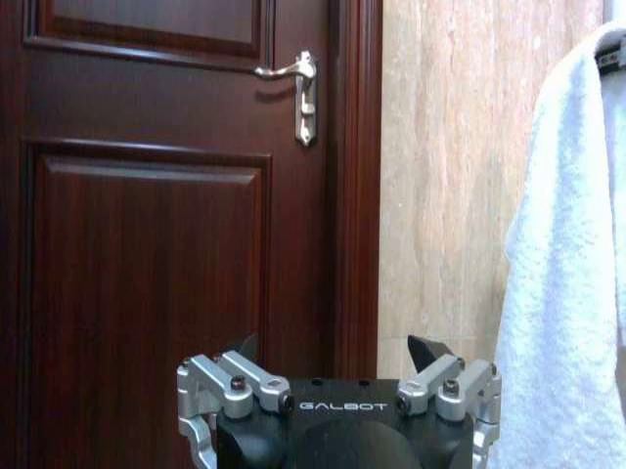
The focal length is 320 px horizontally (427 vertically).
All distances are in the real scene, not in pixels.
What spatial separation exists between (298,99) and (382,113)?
0.176 meters

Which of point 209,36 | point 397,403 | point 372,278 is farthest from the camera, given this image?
point 209,36

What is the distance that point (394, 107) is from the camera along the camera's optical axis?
0.593 m

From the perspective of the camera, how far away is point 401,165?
59.4 centimetres

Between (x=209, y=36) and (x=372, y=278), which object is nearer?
(x=372, y=278)

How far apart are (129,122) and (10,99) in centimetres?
19.7

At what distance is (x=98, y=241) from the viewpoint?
58.9cm

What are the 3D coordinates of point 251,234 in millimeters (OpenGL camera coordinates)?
(-135, 7, -642)

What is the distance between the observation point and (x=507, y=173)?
0.632m

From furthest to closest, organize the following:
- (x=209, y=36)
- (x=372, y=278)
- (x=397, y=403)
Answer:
(x=209, y=36), (x=372, y=278), (x=397, y=403)

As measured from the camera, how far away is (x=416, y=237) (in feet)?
1.961

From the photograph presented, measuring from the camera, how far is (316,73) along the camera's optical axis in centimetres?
66.1

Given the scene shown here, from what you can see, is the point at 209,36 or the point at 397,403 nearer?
the point at 397,403

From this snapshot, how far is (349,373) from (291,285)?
17.9 centimetres

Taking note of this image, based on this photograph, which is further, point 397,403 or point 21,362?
point 21,362

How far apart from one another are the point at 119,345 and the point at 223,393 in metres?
0.573

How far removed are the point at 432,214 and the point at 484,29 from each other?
300mm

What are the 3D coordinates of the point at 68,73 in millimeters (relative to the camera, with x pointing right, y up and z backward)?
(-462, 230, -582)

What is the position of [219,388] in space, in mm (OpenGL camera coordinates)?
(-45, -51, -144)

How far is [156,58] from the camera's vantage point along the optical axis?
0.609m

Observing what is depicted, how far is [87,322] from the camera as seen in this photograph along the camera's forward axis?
585 millimetres

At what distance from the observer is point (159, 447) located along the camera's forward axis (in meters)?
0.612

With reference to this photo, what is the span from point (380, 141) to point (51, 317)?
0.644m
